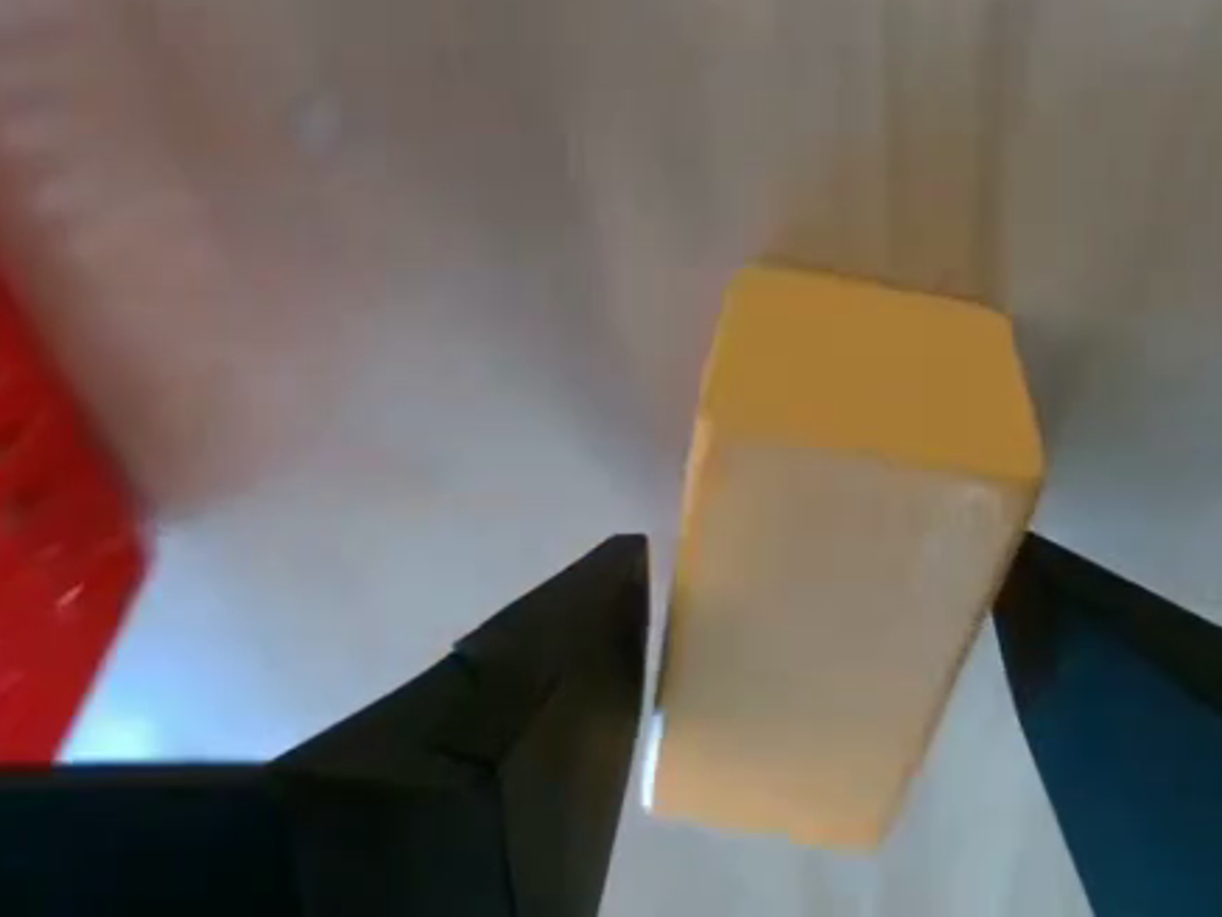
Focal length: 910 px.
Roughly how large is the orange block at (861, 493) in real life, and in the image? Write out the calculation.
Real size ~ 6.4 cm
Edges: (803, 843), (895, 289)
Size in pixels = sqrt((895 - 803)**2 + (843 - 289)**2) = 562 px
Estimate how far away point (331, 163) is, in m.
0.095
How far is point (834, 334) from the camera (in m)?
0.087
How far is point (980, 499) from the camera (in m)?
0.076
